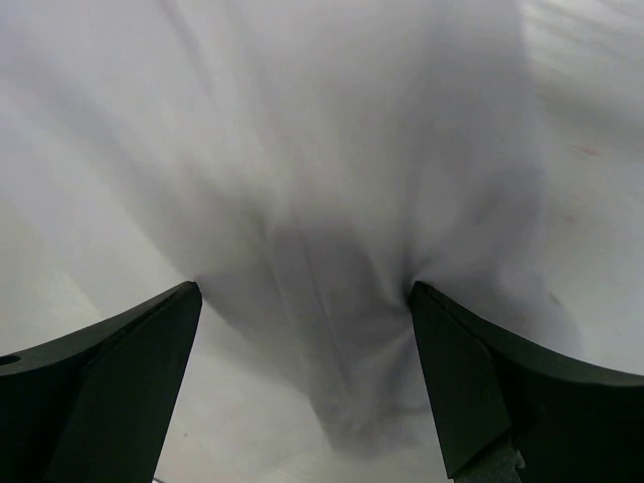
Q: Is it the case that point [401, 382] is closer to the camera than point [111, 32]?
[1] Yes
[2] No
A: 2
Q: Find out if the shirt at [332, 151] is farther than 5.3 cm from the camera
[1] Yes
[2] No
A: 1
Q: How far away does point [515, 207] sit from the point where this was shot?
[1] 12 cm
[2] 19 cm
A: 1
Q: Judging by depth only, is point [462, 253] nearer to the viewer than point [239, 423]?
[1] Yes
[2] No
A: 1
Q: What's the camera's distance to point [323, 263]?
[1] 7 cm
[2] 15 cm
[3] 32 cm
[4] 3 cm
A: 2
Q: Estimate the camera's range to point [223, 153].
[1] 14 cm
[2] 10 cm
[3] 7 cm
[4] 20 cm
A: 1
